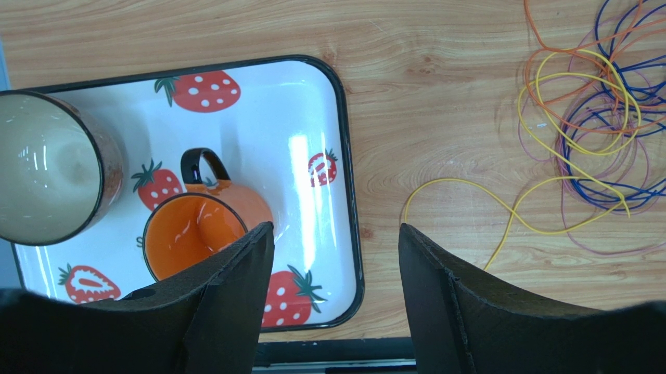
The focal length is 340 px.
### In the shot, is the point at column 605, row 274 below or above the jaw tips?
below

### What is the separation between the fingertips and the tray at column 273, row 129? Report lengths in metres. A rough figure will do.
0.20 metres

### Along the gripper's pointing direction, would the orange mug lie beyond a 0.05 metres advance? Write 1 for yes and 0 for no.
1

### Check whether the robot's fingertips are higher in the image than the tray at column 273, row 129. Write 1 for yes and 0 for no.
0

